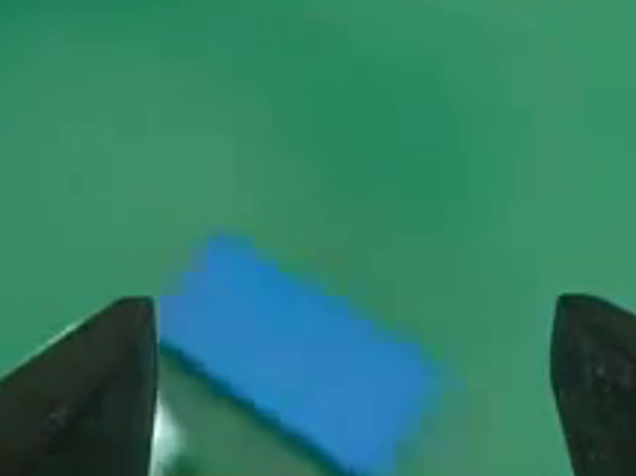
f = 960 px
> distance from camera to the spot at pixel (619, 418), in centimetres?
Roughly 9 centimetres.
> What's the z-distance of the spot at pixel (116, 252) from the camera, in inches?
Close to 9 inches.
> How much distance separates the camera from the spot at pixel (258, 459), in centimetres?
I'd estimate 21 centimetres.
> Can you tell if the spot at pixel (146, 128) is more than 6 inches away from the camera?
Yes.
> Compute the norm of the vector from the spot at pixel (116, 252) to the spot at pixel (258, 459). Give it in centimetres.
I get 6 centimetres.
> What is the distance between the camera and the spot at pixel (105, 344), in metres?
Approximately 0.09 metres.
